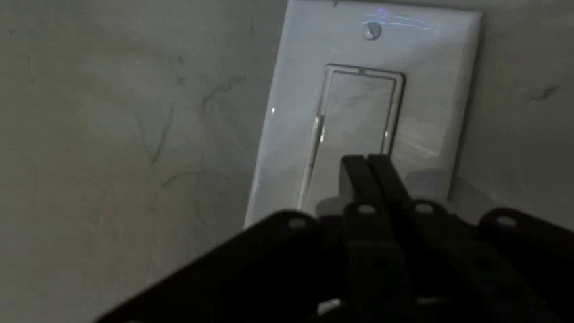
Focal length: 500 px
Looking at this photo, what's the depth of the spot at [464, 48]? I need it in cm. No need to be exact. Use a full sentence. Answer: Measured from the camera, the spot at [464, 48] is 19 cm away.
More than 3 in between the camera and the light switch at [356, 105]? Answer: yes
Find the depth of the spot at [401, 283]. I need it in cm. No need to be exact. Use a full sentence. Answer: Measured from the camera, the spot at [401, 283] is 9 cm away.
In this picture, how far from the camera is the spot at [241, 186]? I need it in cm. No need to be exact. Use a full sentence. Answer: In camera coordinates, the spot at [241, 186] has a depth of 22 cm.
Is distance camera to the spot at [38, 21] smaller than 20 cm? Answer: no
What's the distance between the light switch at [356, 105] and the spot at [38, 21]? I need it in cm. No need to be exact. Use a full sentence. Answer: Measured point to point, the light switch at [356, 105] and the spot at [38, 21] are 18 cm apart.
